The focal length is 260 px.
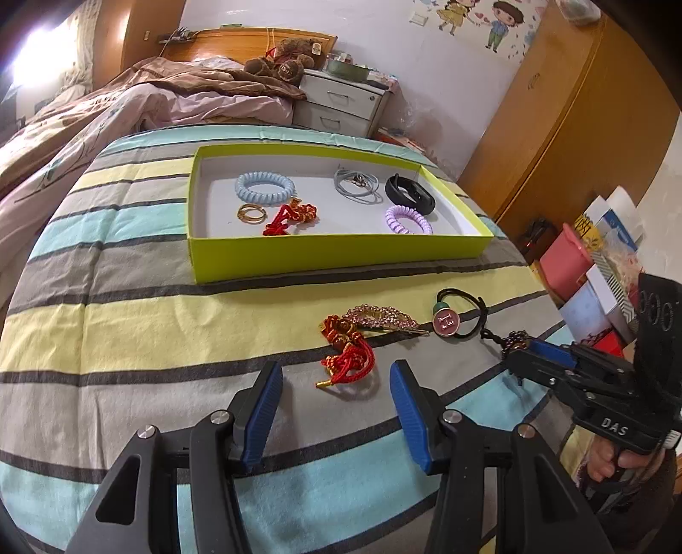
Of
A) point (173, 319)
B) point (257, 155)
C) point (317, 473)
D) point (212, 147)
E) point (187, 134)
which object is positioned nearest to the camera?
point (317, 473)

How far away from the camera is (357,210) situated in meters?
0.240

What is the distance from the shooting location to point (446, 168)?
1.453 metres

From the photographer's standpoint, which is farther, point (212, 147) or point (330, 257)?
point (212, 147)

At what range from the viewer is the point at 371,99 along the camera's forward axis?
3.025 ft

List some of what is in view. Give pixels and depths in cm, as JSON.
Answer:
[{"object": "bed", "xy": [128, 333], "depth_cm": 10.8}]

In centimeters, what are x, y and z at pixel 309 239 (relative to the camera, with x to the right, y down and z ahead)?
(-1.7, -3.4, 14.8)

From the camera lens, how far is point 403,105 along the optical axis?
1200 mm

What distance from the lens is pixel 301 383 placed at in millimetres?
128

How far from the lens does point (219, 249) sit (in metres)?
0.129

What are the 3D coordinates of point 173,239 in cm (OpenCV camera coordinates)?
(-11.8, -4.2, 15.7)

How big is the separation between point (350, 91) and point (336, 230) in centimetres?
112.1

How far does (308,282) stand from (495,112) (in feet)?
5.719

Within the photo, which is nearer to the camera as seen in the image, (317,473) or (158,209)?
(317,473)

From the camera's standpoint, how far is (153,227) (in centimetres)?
15.7

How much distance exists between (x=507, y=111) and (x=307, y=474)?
1621mm

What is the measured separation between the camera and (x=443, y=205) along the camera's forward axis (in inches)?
11.59

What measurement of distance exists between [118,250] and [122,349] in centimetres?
8.0
